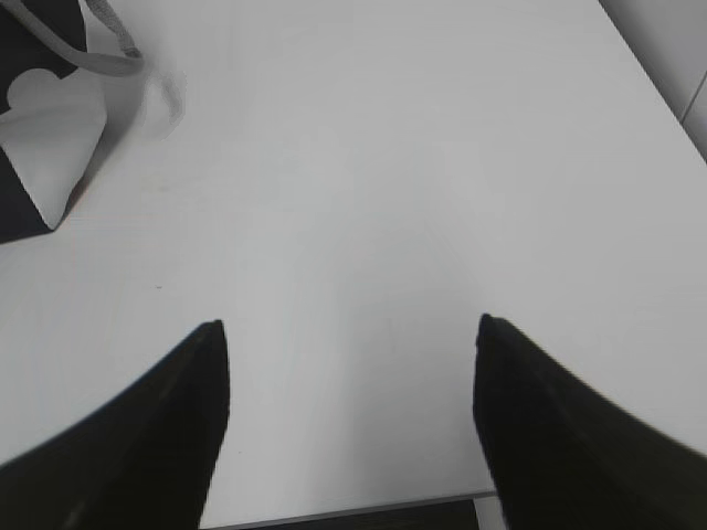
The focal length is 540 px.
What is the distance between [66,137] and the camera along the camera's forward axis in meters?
0.435

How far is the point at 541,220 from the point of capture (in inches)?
15.76

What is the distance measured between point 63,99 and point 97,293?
0.497 feet

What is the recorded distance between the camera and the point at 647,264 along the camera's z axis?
0.372 m

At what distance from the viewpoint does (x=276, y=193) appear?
0.439 metres

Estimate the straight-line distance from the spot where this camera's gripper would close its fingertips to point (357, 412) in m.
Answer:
0.224

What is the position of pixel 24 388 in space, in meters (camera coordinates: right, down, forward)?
(-0.219, 0.095, 0.362)

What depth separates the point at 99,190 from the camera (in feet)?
1.505

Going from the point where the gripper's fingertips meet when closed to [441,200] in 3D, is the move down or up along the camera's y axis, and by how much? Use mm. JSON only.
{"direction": "up", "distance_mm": 60}

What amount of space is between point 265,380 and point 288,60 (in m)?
0.331

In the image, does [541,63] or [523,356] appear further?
[541,63]

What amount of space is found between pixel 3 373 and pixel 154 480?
1.186ft

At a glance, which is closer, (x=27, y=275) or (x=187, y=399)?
(x=187, y=399)

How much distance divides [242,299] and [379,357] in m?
0.107

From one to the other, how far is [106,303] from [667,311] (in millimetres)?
383

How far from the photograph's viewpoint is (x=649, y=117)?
45.0 centimetres

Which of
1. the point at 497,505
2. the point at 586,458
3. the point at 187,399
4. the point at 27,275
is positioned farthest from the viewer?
the point at 27,275

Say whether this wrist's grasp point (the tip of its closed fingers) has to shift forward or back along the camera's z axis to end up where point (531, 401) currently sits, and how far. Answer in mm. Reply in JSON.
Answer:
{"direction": "back", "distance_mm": 32}

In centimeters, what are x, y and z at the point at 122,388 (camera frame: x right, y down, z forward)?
(-15.2, 9.3, 35.5)

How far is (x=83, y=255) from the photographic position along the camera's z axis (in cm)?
42.1

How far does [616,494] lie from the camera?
0.062m

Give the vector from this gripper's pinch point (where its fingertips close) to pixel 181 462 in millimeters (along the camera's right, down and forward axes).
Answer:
(-28, 11, -30)

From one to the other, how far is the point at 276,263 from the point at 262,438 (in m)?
0.126

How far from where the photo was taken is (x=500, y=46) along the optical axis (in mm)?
520

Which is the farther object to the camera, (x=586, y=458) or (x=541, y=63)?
(x=541, y=63)

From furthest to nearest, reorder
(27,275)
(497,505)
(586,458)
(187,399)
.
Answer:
(27,275) → (497,505) → (187,399) → (586,458)

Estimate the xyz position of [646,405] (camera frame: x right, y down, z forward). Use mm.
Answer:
(169, 94, 319)
